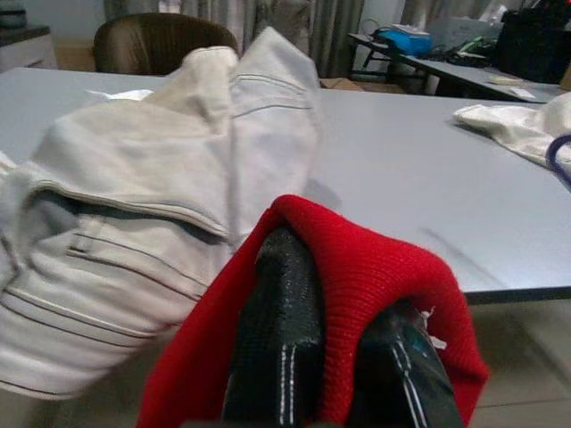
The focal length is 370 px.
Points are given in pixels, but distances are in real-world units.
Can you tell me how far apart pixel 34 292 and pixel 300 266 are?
0.536ft

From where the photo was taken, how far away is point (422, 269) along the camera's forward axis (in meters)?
0.06

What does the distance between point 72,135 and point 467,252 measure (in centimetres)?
33.0

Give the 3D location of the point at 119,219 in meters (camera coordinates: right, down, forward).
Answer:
(-0.092, 0.002, 0.196)

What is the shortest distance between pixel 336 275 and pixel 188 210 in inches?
6.43

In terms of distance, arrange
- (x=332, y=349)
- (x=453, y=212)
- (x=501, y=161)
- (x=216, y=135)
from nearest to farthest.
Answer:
1. (x=332, y=349)
2. (x=216, y=135)
3. (x=453, y=212)
4. (x=501, y=161)

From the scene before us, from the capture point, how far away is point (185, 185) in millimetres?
221

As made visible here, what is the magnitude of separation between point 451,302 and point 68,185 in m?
0.19

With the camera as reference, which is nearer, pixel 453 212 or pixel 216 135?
pixel 216 135

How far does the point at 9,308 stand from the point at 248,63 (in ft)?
0.90

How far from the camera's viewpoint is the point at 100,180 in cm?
20.0

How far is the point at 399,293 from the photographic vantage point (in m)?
0.06

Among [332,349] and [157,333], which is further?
[157,333]

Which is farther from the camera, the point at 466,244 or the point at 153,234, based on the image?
the point at 466,244

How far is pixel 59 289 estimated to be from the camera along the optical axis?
17.2cm

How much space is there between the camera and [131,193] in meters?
0.20

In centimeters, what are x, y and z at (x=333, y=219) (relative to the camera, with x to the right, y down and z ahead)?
(0.9, 0.1, 7.3)

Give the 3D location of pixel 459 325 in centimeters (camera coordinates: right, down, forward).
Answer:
(3.9, 2.5, 8.2)

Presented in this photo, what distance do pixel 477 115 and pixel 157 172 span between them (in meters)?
0.66

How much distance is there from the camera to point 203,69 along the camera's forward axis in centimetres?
35.6

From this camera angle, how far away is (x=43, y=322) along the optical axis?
0.17 metres

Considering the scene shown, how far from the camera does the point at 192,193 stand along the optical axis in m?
0.22

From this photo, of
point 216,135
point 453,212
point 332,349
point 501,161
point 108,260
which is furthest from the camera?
point 501,161
